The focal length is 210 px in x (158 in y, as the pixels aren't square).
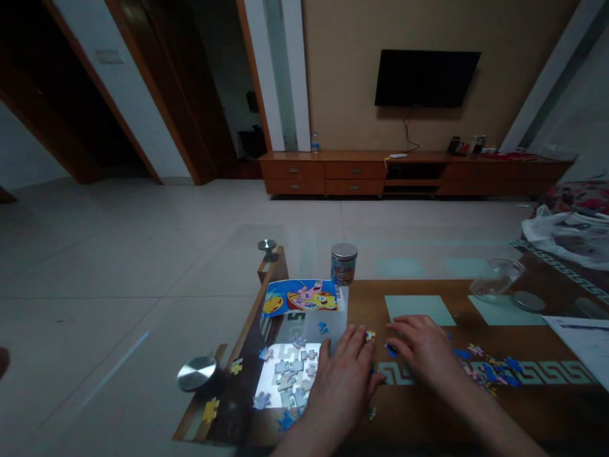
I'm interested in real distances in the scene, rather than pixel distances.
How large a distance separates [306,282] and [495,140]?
230.3cm

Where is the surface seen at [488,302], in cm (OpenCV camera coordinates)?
(38.0, 20.5, 38.3)

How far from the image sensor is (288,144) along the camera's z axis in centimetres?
175.0

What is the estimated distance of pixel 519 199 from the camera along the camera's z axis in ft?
5.333

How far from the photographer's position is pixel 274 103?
5.112ft

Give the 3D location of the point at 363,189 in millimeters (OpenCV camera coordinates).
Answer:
(489, -429, 1644)

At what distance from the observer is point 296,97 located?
1517mm

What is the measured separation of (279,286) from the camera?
47.0 centimetres

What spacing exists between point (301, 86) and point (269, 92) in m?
0.244

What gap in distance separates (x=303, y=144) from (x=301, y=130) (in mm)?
134

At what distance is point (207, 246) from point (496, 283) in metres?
1.730

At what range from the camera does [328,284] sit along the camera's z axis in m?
0.468

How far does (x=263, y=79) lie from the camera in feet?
4.835

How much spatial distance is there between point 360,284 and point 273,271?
46.0 cm

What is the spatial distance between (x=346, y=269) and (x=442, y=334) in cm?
20.6

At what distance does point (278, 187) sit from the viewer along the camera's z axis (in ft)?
5.698

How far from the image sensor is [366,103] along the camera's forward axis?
4.949 feet

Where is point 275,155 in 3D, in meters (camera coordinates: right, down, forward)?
(-0.248, -0.858, 1.876)
